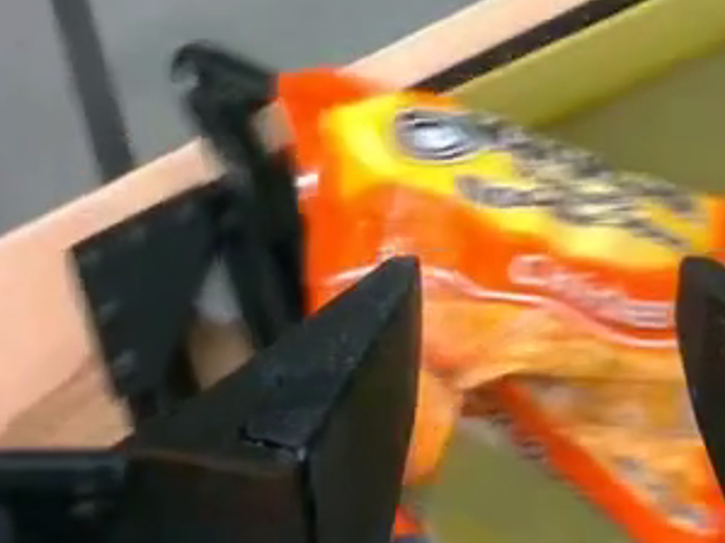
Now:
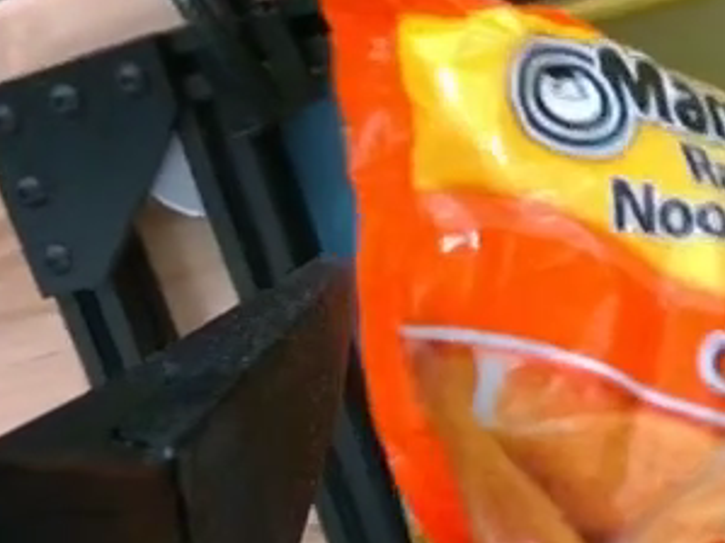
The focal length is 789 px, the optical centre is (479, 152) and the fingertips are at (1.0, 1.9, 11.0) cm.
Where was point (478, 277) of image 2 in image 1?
[380, 238]
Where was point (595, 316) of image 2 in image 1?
[446, 248]
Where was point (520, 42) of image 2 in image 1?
[399, 108]
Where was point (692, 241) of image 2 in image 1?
[519, 207]
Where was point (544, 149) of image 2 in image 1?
[412, 163]
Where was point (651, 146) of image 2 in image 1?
[490, 160]
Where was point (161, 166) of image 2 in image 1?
[203, 283]
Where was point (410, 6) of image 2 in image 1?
[334, 97]
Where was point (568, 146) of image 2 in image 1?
[428, 161]
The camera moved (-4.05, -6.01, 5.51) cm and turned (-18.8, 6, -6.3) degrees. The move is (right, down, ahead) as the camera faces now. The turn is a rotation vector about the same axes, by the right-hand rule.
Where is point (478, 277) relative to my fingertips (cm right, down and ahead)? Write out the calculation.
In image 1: (380, 238)
Lens distortion: small
With the camera's turn undone = (380, 238) rotated by (18.8, -6, 6.3) degrees = (296, -41)
Disparity in y = -41 - 277 = -318 px
Pixels from centre = -41 - 152 = -193 px
Depth = (focal length · move down - pixels from centre · move ahead) / disparity = (789 · (-6.01) - (-193) · 5.51) / (-318) = (-4741.89 - (-1063.43)) / (-318) = -3678.46 / (-318) = 11.6 cm
Right of the camera = (x - centre x) · depth / focal length = (478 - 479) · 11.6 / 789 = 0.0 cm
Down from the camera = (y - centre y) · depth / focal length = (277 - 152) · 11.6 / 789 = 1.8 cm
Offset = (right, down, depth) - fingertips = (0.0, 1.8, 11.6) - (1.0, 1.9, 11.0) = (-1.0, -0.1, 0.6) cm
Would the fingertips close on that exact spot? maybe
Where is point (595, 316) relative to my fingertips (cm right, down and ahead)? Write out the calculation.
In image 1: (446, 248)
Lens distortion: small
With the camera's turn undone = (446, 248) rotated by (18.8, -6, 6.3) degrees = (365, -23)
Disparity in y = -23 - 316 = -339 px
Pixels from centre = -23 - 152 = -175 px
Depth = (focal length · move down - pixels from centre · move ahead) / disparity = (789 · (-6.01) - (-175) · 5.51) / (-339) = (-4741.89 - (-964.25)) / (-339) = -3777.64 / (-339) = 11.1 cm
Right of the camera = (x - centre x) · depth / focal length = (595 - 479) · 11.1 / 789 = 1.6 cm
Down from the camera = (y - centre y) · depth / focal length = (316 - 152) · 11.1 / 789 = 2.3 cm
Offset = (right, down, depth) - fingertips = (1.6, 2.3, 11.1) - (1.0, 1.9, 11.0) = (0.6, 0.4, 0.1) cm
Would the fingertips close on that exact spot? yes
